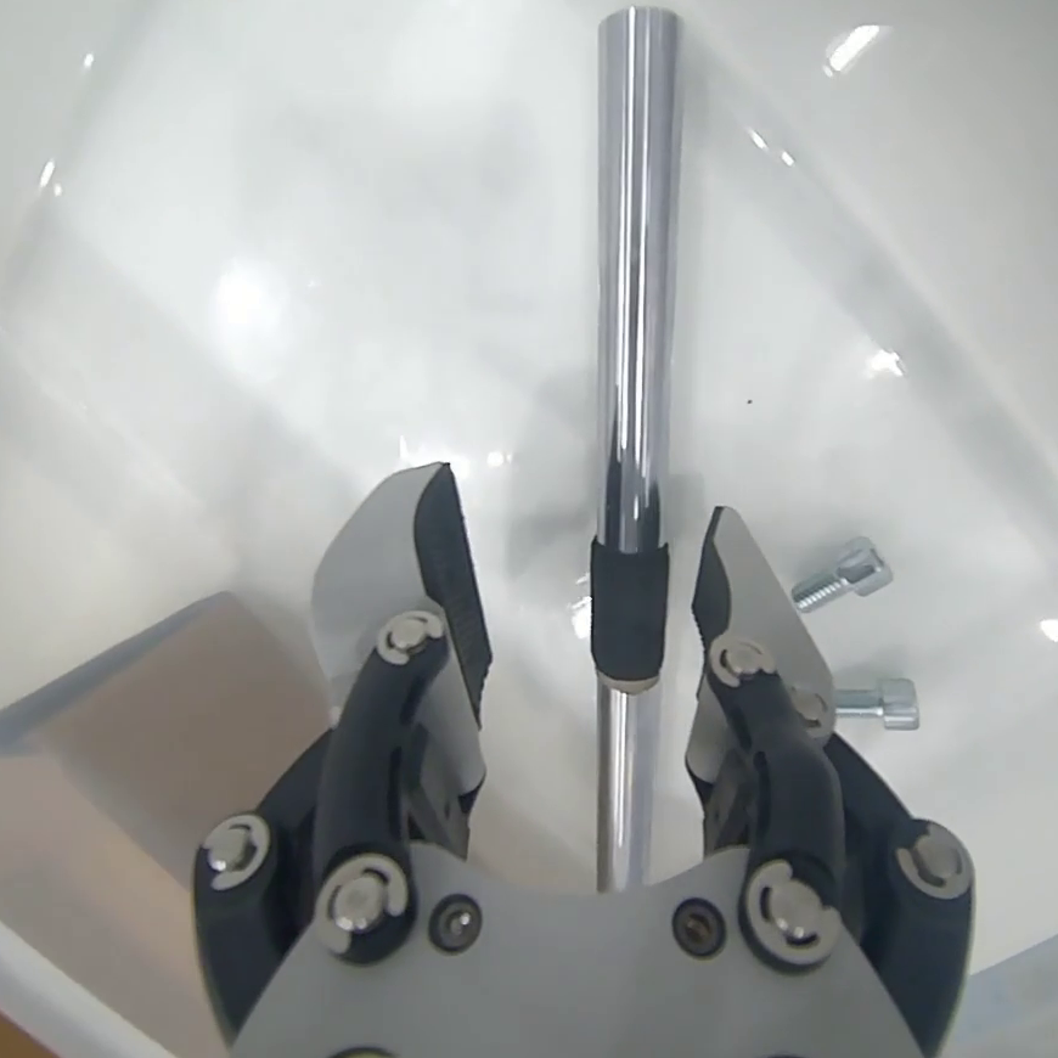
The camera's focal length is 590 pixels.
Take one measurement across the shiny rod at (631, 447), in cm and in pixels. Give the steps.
Real span ≈ 1.6 cm
Edge pixels: (597, 447), (668, 448)
Span in pixels = √((668 − 597)² + (448 − 447)²) = 71 px
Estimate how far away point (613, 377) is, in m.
0.128
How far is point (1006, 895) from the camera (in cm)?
16.9
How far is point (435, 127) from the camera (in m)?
0.122
